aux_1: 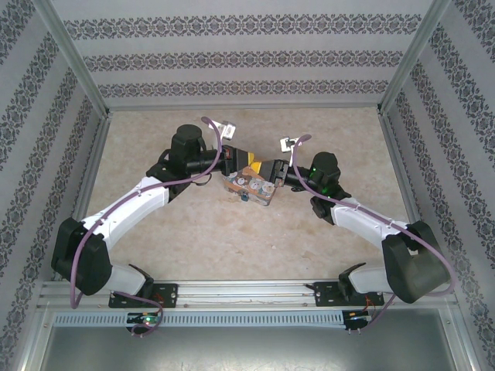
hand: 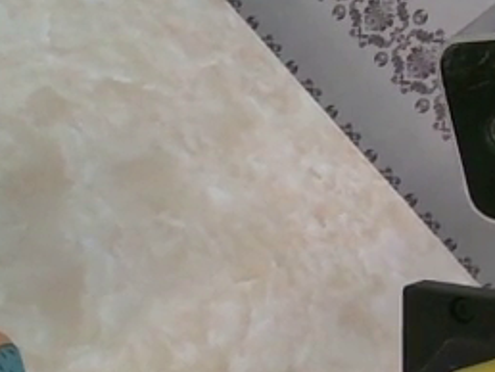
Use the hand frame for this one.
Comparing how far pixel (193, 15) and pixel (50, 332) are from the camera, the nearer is pixel (50, 332).
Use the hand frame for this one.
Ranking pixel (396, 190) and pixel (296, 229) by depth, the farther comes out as pixel (396, 190).
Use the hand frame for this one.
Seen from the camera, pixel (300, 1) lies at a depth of 74.3 cm.
